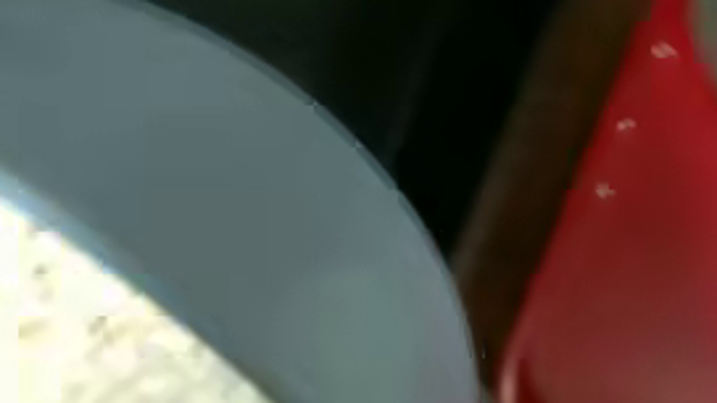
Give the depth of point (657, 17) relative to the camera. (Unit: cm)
roughly 24.8 cm
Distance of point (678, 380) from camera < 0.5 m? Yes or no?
yes
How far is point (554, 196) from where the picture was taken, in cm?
roughly 26.3 cm
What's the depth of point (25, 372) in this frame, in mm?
roughly 124 mm
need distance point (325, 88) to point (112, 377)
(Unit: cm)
roughly 12.8 cm
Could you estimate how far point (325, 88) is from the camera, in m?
roughly 0.236 m
